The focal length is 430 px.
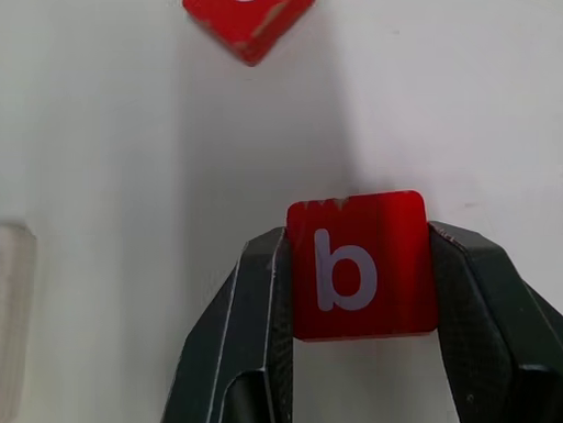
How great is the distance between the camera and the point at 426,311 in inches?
3.51

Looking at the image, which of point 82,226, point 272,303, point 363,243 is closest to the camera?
point 272,303

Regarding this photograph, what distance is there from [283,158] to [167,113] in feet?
0.14

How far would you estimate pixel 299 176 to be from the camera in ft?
0.39

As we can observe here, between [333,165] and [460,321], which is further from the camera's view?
[333,165]

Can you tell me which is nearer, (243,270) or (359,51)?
(243,270)

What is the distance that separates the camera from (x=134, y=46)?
146 mm

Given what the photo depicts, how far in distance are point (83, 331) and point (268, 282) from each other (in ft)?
0.25

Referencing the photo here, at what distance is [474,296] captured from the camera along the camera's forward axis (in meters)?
0.07

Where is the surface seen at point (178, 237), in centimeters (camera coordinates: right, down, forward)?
(-2.9, 0.8, 12.5)

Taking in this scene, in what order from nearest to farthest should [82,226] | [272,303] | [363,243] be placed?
[272,303] < [363,243] < [82,226]

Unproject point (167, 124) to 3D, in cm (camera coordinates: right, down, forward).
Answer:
(-3.5, -2.7, 13.7)

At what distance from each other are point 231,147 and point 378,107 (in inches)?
1.74

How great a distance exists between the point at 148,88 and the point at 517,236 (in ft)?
0.38

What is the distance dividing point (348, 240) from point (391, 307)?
0.058ft

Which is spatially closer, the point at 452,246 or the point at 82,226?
the point at 452,246

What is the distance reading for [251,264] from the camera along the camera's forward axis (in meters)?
0.08

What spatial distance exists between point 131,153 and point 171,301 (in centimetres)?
4.9

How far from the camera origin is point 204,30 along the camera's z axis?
0.463 ft

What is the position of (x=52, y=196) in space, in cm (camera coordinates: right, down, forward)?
(-7.2, -0.5, 13.9)

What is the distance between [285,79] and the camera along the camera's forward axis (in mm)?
131

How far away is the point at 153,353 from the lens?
117 mm

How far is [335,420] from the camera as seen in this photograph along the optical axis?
0.09m
